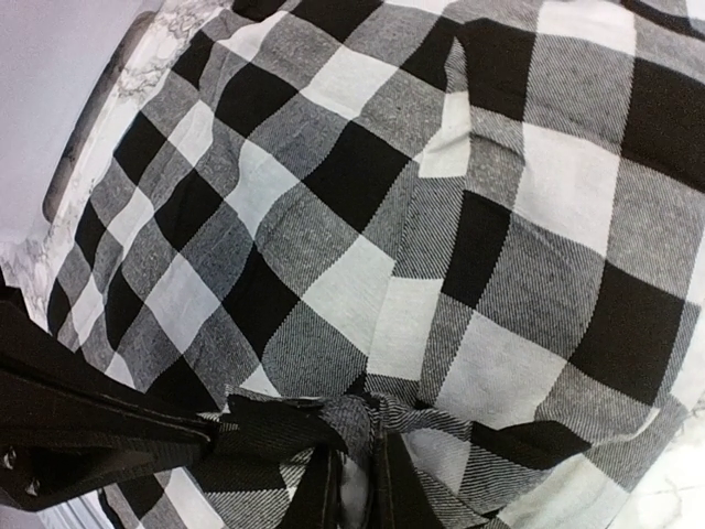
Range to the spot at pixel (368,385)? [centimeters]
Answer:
14.7 cm
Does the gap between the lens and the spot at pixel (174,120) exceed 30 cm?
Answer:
no
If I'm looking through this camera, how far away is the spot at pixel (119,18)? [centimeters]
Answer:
26.4 cm
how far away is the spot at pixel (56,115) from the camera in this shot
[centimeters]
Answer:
25.6 cm
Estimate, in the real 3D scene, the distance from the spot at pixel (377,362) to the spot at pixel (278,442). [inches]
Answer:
2.4 in
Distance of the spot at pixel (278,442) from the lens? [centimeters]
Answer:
9.2 cm
